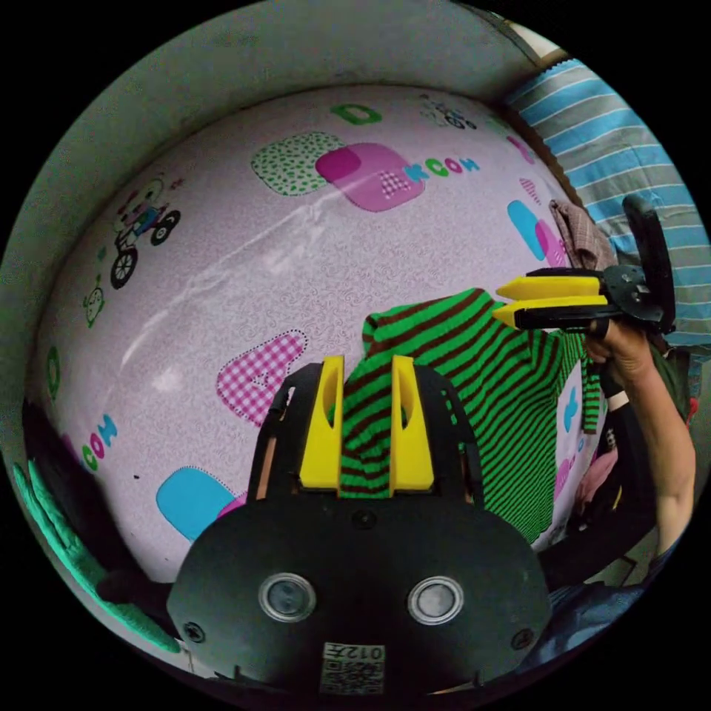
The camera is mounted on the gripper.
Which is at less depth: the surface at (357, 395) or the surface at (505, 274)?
Should be the surface at (357, 395).
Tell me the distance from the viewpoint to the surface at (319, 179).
I'd say 7.1 inches.
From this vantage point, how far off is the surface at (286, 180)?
Roughly 6.8 inches from the viewpoint.
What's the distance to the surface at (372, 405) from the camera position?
Its depth is about 7.2 inches.
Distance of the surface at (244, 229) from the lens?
The depth is 6.5 inches.
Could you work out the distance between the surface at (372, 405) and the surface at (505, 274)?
My estimate is 10.1 inches.
